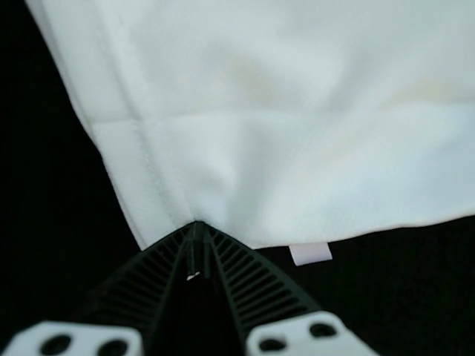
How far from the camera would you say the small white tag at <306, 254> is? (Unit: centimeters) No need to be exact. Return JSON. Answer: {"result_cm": 16}
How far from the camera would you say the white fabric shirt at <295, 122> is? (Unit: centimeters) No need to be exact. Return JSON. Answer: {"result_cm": 15}
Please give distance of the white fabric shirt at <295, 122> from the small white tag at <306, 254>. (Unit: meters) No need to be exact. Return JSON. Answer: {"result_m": 0.06}
